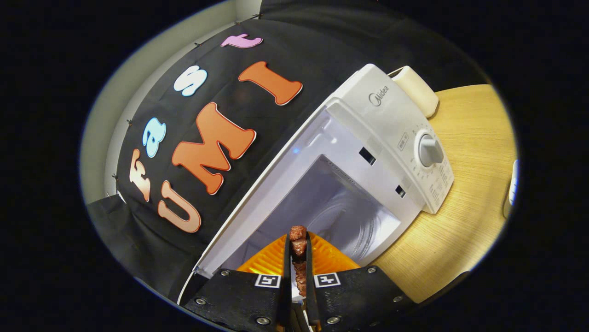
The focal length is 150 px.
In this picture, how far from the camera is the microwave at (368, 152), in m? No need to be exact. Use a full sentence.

From the viewpoint of this photo, the microwave at (368, 152) is 0.13 m away.

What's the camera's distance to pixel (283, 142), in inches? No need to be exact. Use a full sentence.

Pixel (283, 142) sits 22 in from the camera.

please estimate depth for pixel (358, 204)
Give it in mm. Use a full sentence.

Pixel (358, 204) sits 276 mm from the camera.

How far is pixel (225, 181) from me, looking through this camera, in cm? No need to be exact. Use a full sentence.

The distance between the lens and pixel (225, 181) is 57 cm.

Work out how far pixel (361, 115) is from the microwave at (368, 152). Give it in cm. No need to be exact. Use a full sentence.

The distance of pixel (361, 115) from the microwave at (368, 152) is about 5 cm.

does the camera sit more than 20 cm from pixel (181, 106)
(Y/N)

Y.

